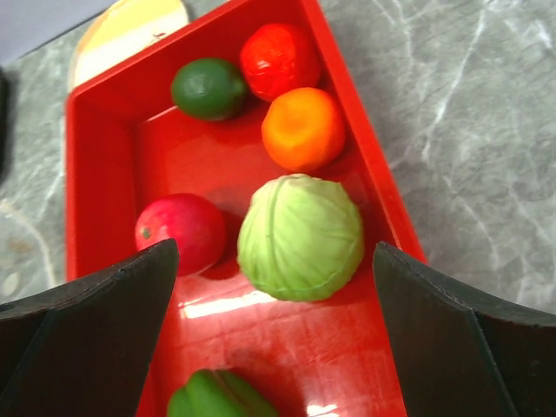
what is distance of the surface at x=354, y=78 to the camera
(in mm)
About 347 mm
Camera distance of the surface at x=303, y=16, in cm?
About 30.7 cm
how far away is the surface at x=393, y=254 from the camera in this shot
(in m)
About 0.123 m
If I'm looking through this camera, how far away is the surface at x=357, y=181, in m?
About 0.311 m
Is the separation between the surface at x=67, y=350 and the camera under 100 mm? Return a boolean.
True
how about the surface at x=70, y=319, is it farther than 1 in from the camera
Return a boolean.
True
